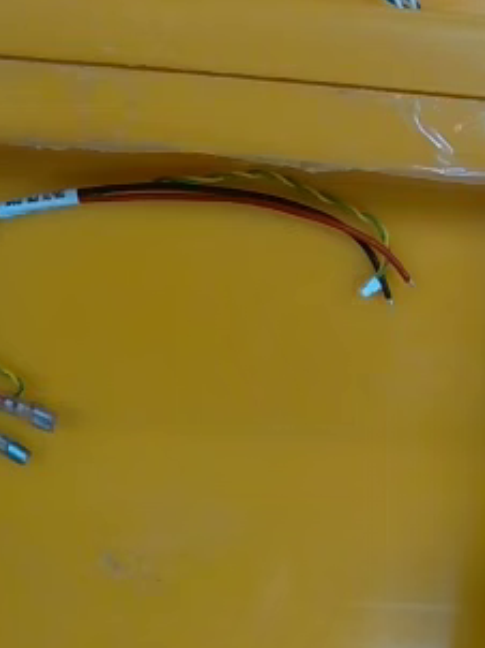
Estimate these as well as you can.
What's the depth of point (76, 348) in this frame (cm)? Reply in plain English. The camera sees point (76, 348) at a depth of 25 centimetres.
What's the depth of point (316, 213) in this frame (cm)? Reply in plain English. The camera sees point (316, 213) at a depth of 25 centimetres.
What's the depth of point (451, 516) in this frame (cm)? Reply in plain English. The camera sees point (451, 516) at a depth of 27 centimetres.
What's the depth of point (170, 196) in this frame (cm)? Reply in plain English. The camera sees point (170, 196) at a depth of 24 centimetres.
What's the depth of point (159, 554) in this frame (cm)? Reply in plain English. The camera sees point (159, 554) at a depth of 27 centimetres.
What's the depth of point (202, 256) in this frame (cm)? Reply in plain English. The camera sees point (202, 256) at a depth of 25 centimetres.
